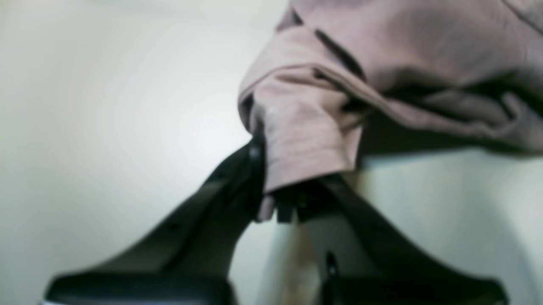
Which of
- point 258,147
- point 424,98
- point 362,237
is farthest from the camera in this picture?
point 424,98

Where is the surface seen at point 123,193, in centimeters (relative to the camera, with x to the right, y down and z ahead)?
(-11.1, 2.8, 16.7)

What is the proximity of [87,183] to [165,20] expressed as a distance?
0.159 m

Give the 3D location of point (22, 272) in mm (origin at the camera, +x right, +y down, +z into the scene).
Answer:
(-177, 82, 156)

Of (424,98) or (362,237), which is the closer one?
(362,237)

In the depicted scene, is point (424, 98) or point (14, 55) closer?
point (424, 98)

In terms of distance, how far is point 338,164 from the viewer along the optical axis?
0.299 feet

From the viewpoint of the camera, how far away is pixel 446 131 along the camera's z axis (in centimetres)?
15.7

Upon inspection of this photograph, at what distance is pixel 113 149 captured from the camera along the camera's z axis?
0.179m

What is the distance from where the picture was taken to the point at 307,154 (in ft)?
0.299

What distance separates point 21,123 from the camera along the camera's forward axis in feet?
0.636

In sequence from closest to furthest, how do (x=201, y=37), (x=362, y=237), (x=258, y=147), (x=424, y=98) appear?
(x=362, y=237) < (x=258, y=147) < (x=424, y=98) < (x=201, y=37)

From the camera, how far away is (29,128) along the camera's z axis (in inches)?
7.55

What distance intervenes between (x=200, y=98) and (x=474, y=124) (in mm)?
193

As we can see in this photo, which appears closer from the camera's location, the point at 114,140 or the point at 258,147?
the point at 258,147

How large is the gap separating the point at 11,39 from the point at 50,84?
87 mm

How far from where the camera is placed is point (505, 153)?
0.150 metres

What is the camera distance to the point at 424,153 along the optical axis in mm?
156

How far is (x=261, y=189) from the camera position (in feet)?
0.310

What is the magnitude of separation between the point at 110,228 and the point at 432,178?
0.728 feet

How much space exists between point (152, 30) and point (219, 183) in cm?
20.7

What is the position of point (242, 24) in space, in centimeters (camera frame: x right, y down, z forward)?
(-3.0, -11.7, 20.6)

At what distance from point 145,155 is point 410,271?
0.593ft
